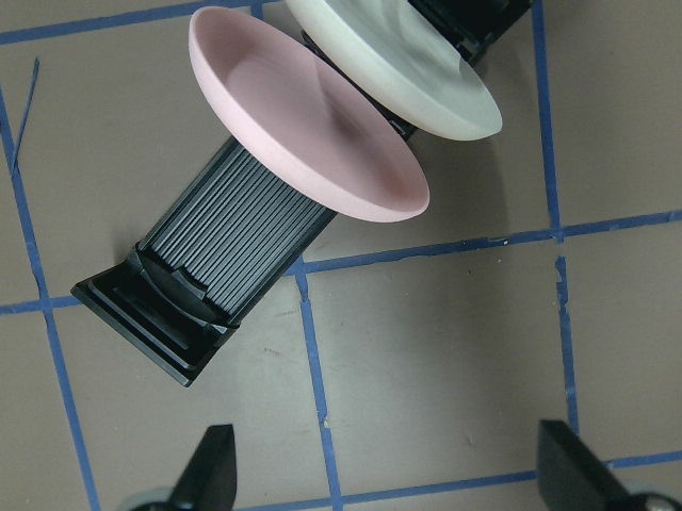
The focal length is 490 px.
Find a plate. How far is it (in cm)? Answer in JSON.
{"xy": [292, 111], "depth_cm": 36.4}
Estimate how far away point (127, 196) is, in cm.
44.5
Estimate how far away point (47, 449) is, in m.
0.483
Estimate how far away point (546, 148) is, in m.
0.441
